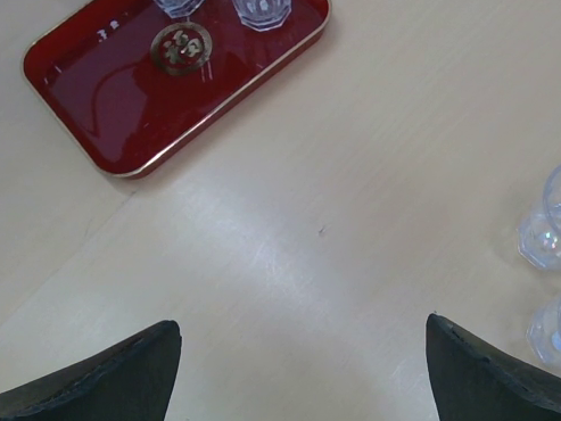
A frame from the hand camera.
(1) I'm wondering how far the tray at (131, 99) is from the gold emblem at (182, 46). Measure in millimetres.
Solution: 66
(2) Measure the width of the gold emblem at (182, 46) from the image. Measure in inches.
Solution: 2.2
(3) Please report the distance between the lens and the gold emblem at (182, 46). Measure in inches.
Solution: 15.4
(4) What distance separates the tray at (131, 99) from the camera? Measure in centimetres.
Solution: 38.2
